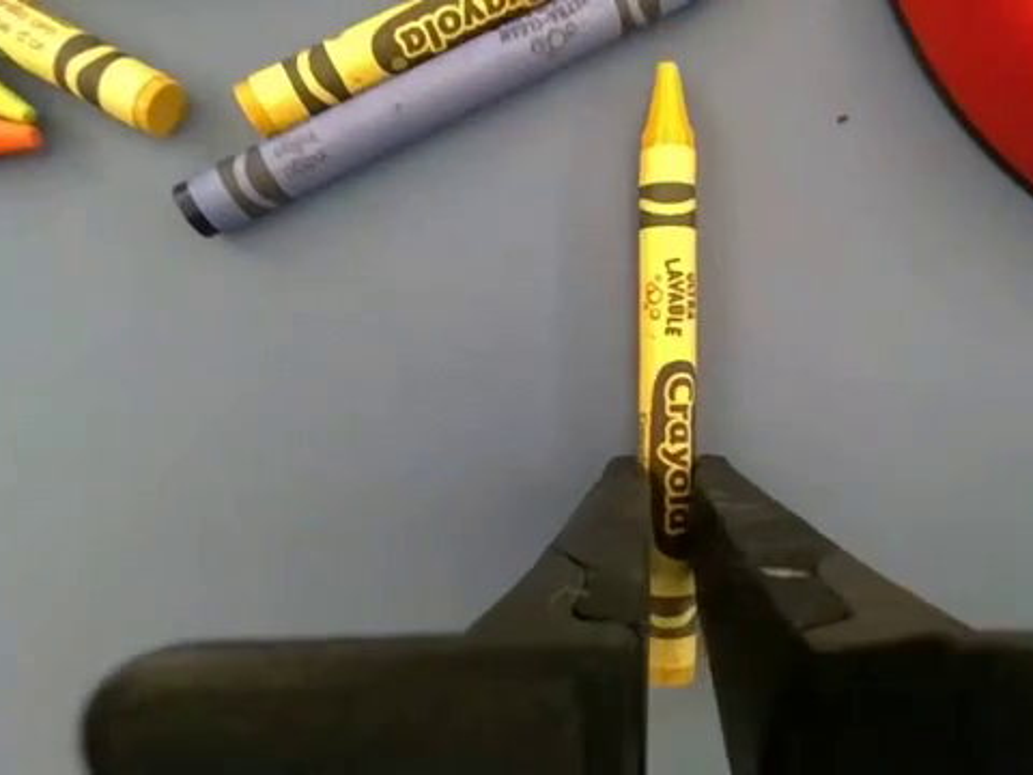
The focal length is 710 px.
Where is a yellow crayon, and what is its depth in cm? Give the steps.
Pixel: (663, 326)
Edges: (668, 63), (668, 685)
Size in the image = 685 - 63 = 622 px
True size ≈ 8.7 cm
Distance from the camera = focal length * true size / size in the image = 710 * 8.7 / 622 = 9.9 cm
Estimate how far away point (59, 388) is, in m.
0.09
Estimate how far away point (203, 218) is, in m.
0.09
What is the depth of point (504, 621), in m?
0.06
